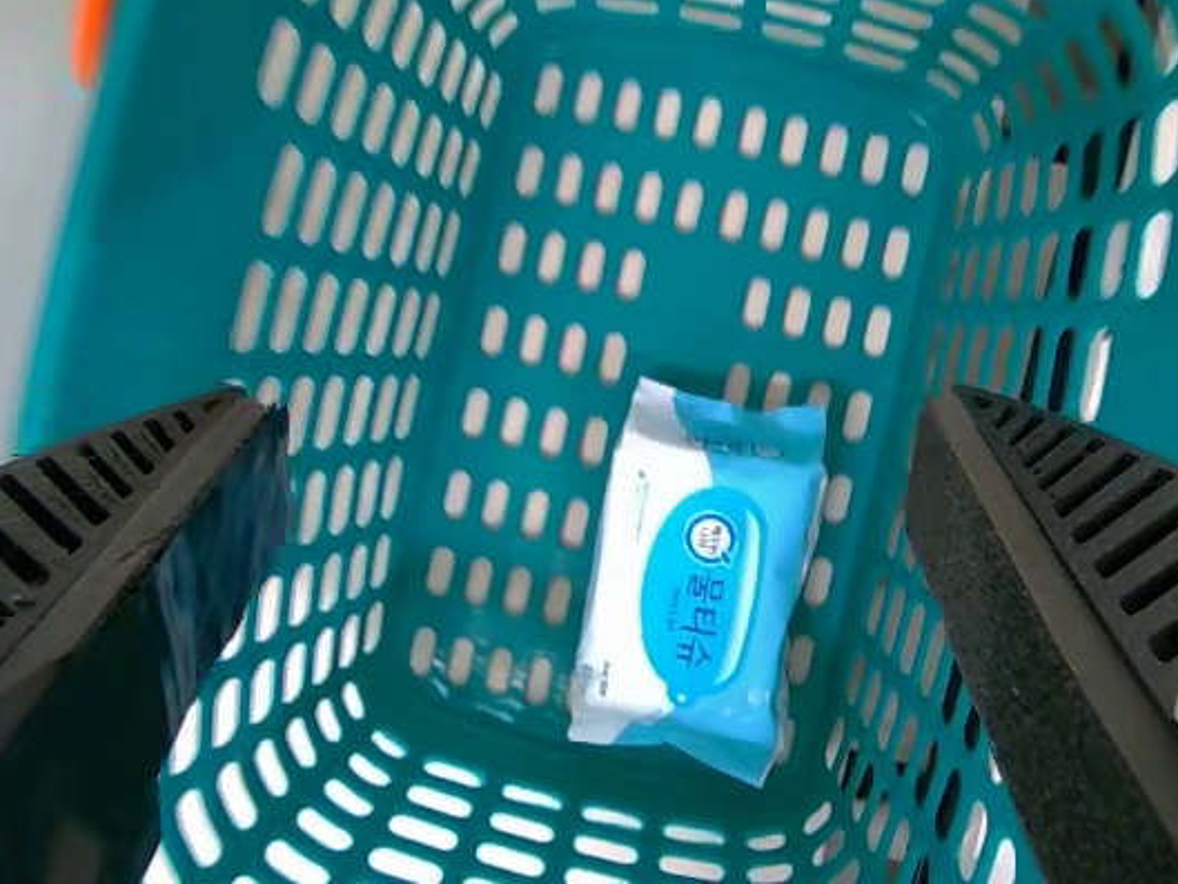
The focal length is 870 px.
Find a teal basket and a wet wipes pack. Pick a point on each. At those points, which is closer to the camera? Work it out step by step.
Teal basket: at (504, 116), depth ~ 37.4 cm
Wet wipes pack: at (715, 484), depth ~ 33.1 cm
Comparison: 33.1 < 37.4
Closer to the camera: wet wipes pack
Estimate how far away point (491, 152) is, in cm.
36.9
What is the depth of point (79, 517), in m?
0.085
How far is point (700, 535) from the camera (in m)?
0.331
